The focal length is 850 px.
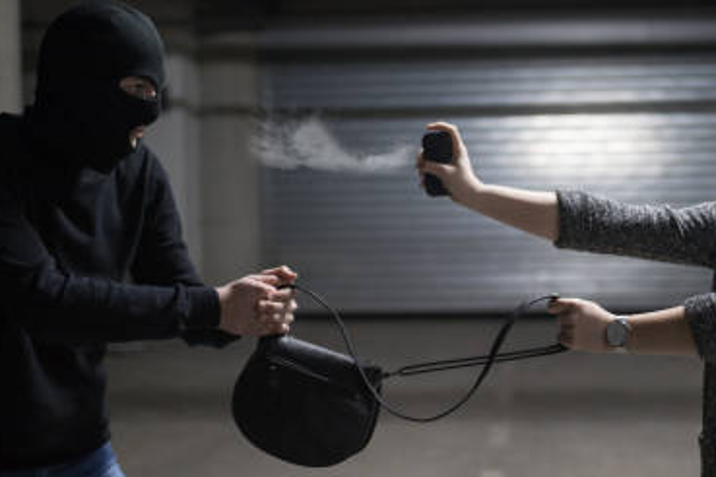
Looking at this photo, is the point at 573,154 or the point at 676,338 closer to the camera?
the point at 676,338

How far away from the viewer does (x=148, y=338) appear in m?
1.53

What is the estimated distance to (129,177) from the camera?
1.81 m

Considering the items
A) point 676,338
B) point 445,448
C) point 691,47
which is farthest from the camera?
point 691,47

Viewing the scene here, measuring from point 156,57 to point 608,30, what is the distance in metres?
8.34

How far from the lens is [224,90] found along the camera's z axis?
9.69 m

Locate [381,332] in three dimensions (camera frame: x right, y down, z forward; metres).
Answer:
(0.26, 1.01, 9.17)

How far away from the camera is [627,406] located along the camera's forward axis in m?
5.83

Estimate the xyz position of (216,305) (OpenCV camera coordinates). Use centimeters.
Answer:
(-25, 12, 156)

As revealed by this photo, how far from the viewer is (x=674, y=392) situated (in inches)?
243

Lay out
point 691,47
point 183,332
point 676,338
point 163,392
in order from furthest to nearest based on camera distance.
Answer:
point 691,47 → point 163,392 → point 183,332 → point 676,338

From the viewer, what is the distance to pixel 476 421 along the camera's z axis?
18.3 feet

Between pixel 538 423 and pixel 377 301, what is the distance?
14.8ft

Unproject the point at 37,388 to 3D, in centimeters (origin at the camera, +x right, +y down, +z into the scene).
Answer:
(-59, 28, 165)

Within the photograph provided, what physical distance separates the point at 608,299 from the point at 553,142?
6.05 ft

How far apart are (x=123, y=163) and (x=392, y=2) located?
8236 mm

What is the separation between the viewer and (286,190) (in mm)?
9979

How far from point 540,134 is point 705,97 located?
73.1 inches

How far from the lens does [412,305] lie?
32.0 feet

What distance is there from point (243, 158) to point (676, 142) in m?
4.87

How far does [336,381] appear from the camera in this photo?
165 centimetres

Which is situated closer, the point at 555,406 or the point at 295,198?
the point at 555,406
